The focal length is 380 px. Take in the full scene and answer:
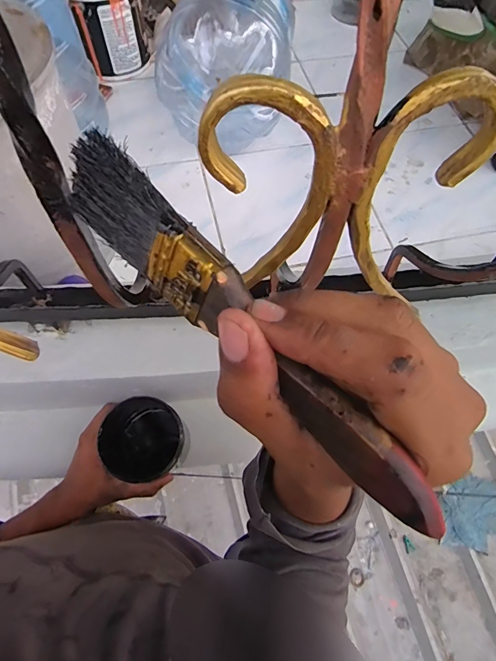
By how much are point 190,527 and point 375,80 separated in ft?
4.849

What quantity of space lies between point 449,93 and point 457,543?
1.761 metres

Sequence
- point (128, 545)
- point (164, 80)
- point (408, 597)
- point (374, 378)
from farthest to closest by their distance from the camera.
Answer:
point (408, 597), point (164, 80), point (128, 545), point (374, 378)

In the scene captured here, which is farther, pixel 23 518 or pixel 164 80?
pixel 164 80

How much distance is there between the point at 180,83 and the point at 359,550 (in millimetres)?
1528

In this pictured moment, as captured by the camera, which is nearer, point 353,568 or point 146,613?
point 146,613

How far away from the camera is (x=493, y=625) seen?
1.402 m

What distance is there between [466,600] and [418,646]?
0.869 ft

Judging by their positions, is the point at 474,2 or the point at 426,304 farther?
the point at 474,2

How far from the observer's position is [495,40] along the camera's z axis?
0.708m

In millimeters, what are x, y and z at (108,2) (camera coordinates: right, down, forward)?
(-282, -664, 765)

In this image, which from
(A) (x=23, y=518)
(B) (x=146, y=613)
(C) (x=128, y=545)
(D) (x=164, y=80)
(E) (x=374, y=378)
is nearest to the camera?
(E) (x=374, y=378)

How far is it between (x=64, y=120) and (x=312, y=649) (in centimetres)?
60.0

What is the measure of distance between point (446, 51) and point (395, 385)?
1.055 metres

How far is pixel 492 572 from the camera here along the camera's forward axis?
1526 millimetres

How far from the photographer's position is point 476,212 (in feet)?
2.305

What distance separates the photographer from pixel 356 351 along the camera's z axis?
10.6 cm

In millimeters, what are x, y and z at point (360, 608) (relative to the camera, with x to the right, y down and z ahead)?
(413, 1017, 1385)

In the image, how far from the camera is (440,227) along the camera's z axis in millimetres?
697

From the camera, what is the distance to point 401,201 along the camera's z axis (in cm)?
73.5

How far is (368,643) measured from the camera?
4.435ft

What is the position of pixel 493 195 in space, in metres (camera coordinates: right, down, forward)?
(0.471, -0.258, 0.725)

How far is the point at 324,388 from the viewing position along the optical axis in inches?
4.63
